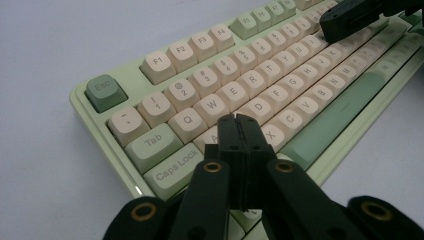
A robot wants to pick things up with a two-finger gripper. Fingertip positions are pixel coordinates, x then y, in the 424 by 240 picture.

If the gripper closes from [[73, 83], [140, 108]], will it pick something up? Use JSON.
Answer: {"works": false, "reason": "blocked"}

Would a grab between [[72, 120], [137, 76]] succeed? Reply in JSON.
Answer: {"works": true}

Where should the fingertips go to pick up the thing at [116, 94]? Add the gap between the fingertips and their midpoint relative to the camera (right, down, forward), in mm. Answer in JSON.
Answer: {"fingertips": [[73, 111], [134, 80]], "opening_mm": 39, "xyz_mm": [-65, -16, 132]}

